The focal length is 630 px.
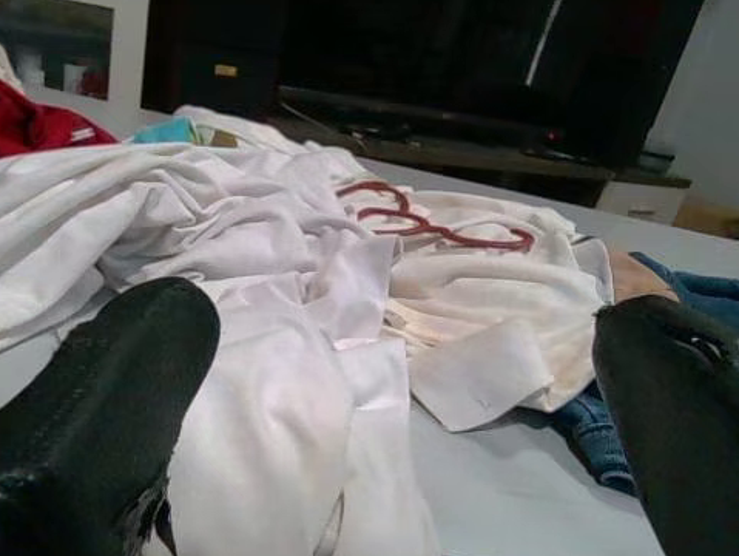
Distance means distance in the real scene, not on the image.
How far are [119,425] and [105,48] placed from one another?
1402 mm

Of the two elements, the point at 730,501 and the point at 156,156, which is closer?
the point at 730,501

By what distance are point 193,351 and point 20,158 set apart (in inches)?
11.93

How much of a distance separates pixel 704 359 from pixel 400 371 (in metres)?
0.256

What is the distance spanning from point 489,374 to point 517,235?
0.658 ft

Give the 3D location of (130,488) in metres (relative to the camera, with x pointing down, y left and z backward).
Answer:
(0.025, 0.028, -0.072)

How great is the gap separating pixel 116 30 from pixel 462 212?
101.7 cm

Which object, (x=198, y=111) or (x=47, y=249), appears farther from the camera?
(x=198, y=111)

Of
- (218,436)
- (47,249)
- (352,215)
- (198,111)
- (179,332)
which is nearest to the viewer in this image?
(179,332)

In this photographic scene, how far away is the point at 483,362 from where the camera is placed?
33.4 cm

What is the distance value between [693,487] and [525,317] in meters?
0.313

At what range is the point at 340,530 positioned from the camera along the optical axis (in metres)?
0.234

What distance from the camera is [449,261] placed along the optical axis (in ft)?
1.453

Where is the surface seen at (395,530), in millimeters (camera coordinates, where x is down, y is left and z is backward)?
(97, -10, -240)

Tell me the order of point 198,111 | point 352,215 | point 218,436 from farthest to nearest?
point 198,111
point 352,215
point 218,436

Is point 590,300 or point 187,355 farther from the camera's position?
point 590,300

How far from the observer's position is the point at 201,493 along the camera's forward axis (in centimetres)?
22.1

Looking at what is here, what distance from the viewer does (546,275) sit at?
428 millimetres

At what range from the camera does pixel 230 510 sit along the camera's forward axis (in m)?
0.221

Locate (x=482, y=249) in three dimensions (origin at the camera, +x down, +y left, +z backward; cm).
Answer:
(-2.1, -8.4, -46.7)

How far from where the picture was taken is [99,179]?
333 millimetres

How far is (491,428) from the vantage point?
325 mm

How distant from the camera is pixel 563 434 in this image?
0.332 m
